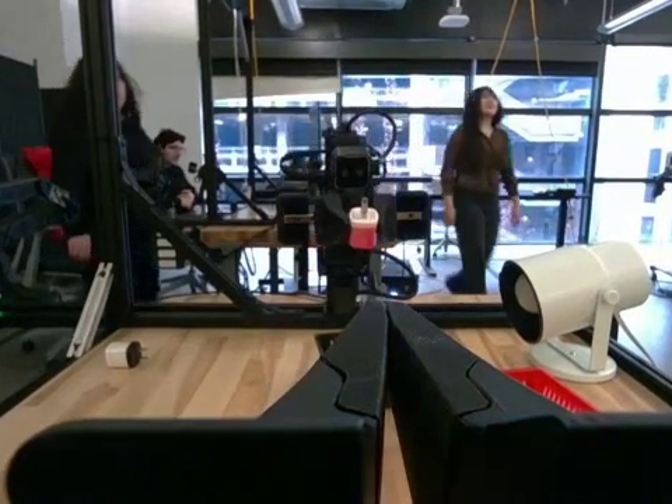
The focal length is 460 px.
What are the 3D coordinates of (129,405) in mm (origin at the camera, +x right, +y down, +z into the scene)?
(-227, 169, 507)

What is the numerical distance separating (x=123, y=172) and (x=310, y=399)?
731 mm

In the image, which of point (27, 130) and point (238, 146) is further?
point (238, 146)

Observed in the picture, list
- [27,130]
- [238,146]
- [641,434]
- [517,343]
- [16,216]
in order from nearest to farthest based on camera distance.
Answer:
1. [641,434]
2. [517,343]
3. [16,216]
4. [27,130]
5. [238,146]

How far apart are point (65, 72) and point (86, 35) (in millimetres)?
3358

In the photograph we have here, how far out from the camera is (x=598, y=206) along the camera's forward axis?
4140 mm

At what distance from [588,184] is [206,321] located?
4.279 m

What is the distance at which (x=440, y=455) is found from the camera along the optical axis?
0.215ft

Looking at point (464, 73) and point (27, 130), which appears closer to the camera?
point (27, 130)

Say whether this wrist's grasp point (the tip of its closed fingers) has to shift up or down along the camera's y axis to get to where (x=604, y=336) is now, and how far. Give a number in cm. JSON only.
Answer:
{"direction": "down", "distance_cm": 8.3}

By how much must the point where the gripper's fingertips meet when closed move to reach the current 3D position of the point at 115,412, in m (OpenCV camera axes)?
(-0.248, 0.153, 0.382)

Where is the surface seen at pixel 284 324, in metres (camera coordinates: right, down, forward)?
(-0.081, 0.115, 0.735)

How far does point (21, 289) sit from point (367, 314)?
895 millimetres

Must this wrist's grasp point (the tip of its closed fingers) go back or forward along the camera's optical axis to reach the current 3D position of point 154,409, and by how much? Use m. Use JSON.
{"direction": "forward", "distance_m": 0.388}

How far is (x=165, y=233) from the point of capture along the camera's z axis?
709 mm

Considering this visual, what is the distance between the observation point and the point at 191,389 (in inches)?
21.34

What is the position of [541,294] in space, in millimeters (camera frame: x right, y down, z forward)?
(242, 50, 531)

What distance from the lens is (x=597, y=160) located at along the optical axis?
4077 millimetres

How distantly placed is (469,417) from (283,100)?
4204 millimetres

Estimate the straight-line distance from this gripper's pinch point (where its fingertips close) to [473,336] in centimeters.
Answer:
62.8

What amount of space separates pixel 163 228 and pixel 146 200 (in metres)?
0.051

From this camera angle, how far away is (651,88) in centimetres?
393.7

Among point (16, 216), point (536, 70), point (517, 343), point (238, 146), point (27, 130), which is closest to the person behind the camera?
point (517, 343)

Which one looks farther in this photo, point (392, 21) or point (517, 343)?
point (392, 21)

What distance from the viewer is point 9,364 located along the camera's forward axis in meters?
0.685

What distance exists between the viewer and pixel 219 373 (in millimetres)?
583

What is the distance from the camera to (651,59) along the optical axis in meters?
3.883
